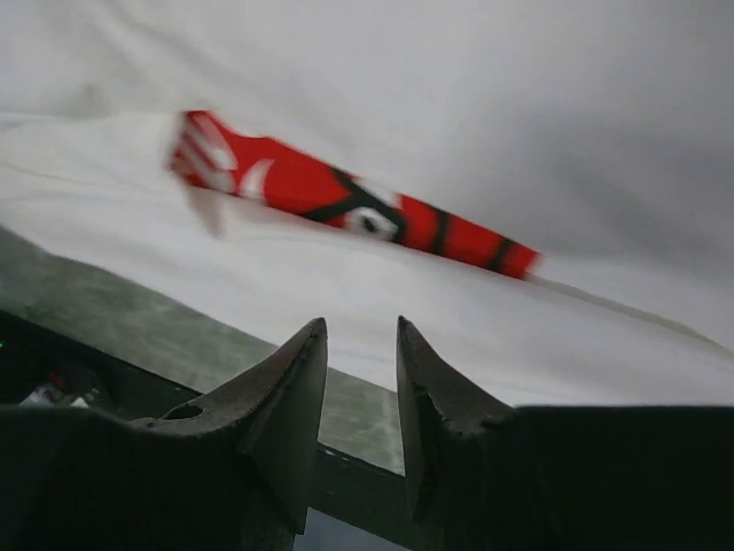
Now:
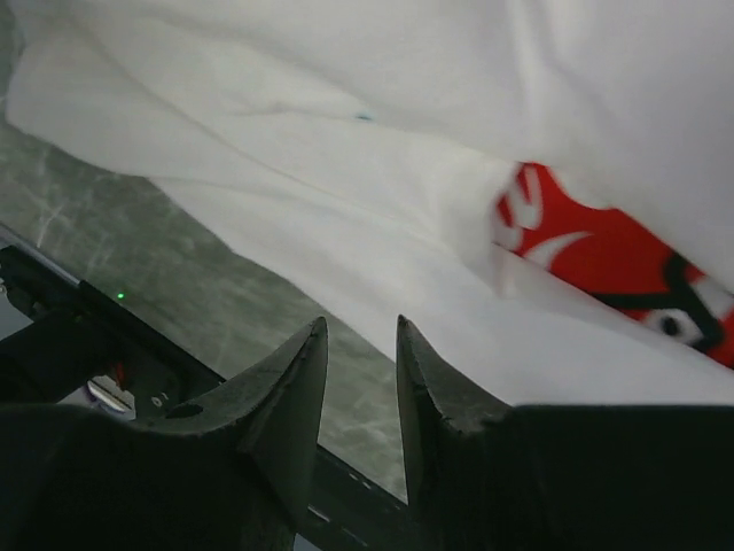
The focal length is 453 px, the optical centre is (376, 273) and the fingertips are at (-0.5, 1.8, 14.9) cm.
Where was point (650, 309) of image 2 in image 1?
[344, 213]
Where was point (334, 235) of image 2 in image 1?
[111, 218]
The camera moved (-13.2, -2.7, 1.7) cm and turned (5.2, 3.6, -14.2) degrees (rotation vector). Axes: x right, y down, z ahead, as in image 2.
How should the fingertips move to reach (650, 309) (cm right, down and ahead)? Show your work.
In image 1: (344, 213)
Lens distortion: small
Without the rotation = (344, 213) rotated by (-5.2, -3.6, 14.2) degrees = (327, 244)
Shift in x = 327 - 650 = -323 px
Pixels from centre = 327 - 376 = -49 px
Depth = (focal length * move right - pixels from centre * move ahead) / shift = (453 * (-13.2) - (-49) * 1.7) / (-323) = (-5979.6 - (-83.3)) / (-323) = -5896.3 / (-323) = 18.3 cm
Right of the camera = (x - centre x) * depth / focal length = (650 - 376) * 18.3 / 453 = 11.1 cm
Down from the camera = (y - centre y) * depth / focal length = (309 - 273) * 18.3 / 453 = 1.5 cm
From the fingertips = (right, down, depth) - fingertips = (11.1, 1.5, 18.3) - (-0.5, 1.8, 14.9) = (11.6, -0.3, 3.4) cm
Between the fingers? no
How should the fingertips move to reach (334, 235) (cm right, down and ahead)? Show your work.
In image 1: (111, 218)
Lens distortion: small
Without the rotation = (111, 218) rotated by (-5.2, -3.6, 14.2) degrees = (93, 189)
Shift in x = 93 - 334 = -241 px
Pixels from centre = 93 - 376 = -283 px
Depth = (focal length * move right - pixels from centre * move ahead) / shift = (453 * (-13.2) - (-283) * 1.7) / (-241) = (-5979.6 - (-481.1)) / (-241) = -5498.5 / (-241) = 22.8 cm
Right of the camera = (x - centre x) * depth / focal length = (334 - 376) * 22.8 / 453 = -2.1 cm
Down from the camera = (y - centre y) * depth / focal length = (235 - 273) * 22.8 / 453 = -1.9 cm
From the fingertips = (right, down, depth) - fingertips = (-2.1, -1.9, 22.8) - (-0.5, 1.8, 14.9) = (-1.6, -3.7, 7.9) cm
Between the fingers? no
